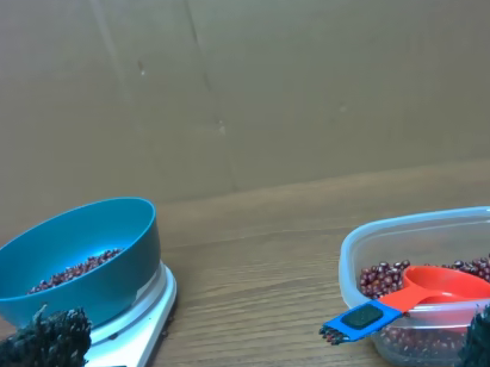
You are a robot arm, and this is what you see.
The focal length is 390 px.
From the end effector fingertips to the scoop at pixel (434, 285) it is 221 mm.
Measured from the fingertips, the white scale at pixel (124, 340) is 306 mm away.
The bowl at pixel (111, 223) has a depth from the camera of 445 mm.
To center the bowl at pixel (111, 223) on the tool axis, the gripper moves 196 mm to the left and 148 mm down.
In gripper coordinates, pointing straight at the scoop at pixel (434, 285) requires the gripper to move down.
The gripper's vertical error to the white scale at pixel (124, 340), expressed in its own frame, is 196 mm down.
